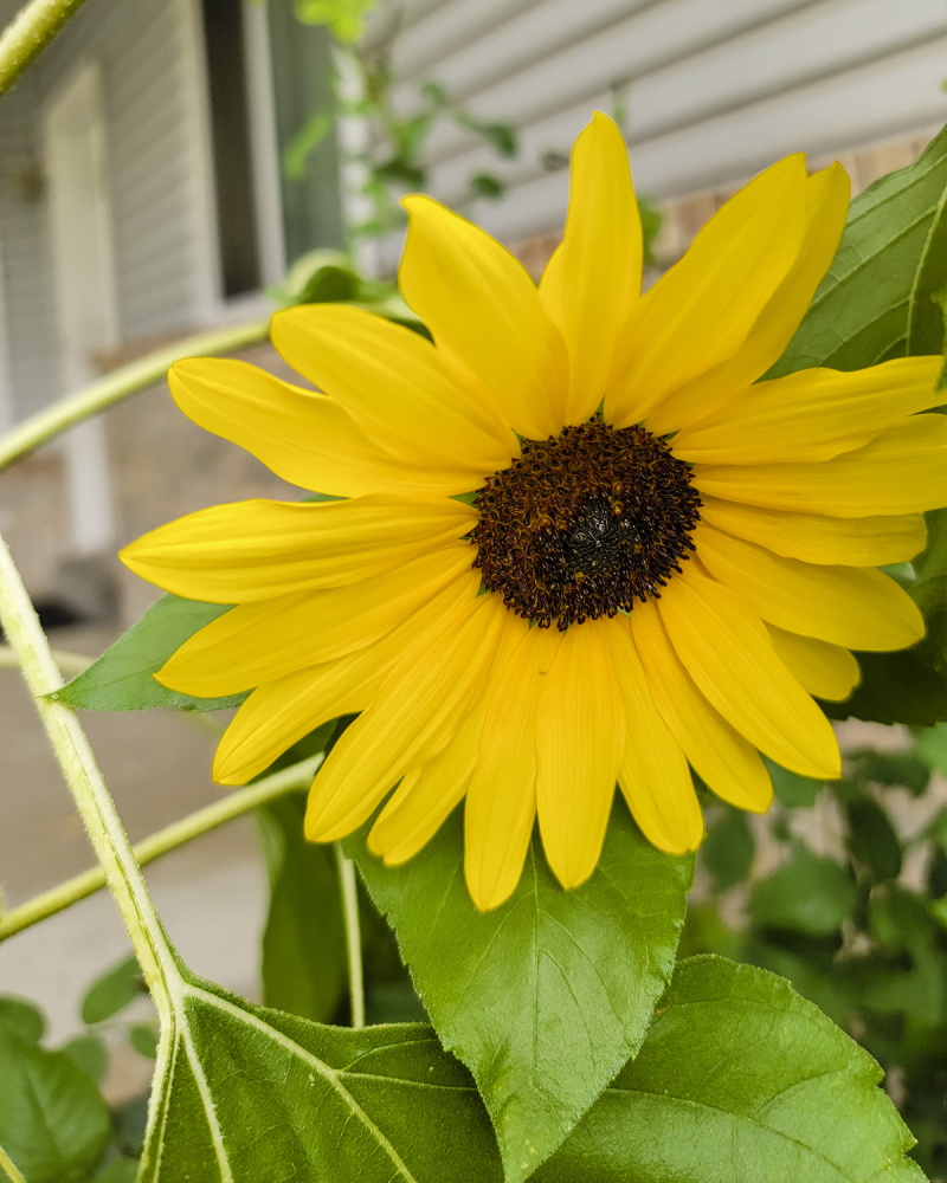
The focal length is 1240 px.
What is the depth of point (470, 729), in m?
0.165
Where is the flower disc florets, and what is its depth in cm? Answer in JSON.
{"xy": [584, 524], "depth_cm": 19.0}
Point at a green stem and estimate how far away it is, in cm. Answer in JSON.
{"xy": [352, 935], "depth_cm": 20.3}
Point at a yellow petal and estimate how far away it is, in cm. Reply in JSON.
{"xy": [290, 543], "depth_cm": 14.5}
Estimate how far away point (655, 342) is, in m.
0.146
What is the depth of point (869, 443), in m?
0.149
